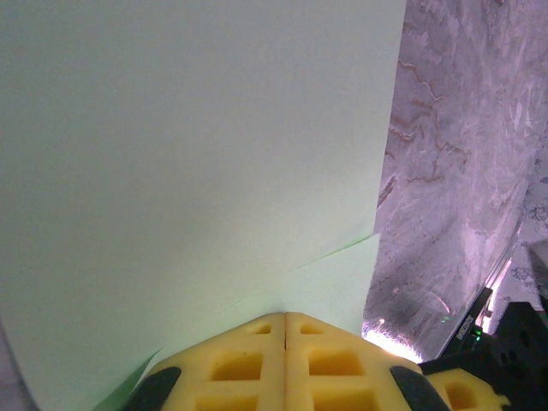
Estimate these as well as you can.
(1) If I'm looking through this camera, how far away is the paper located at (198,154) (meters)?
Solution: 0.060
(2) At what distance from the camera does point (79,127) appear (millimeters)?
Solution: 45
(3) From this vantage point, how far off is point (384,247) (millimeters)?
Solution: 137
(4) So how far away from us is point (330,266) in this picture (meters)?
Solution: 0.106
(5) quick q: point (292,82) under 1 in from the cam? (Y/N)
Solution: N
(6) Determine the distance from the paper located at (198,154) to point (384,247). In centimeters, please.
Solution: 9.9
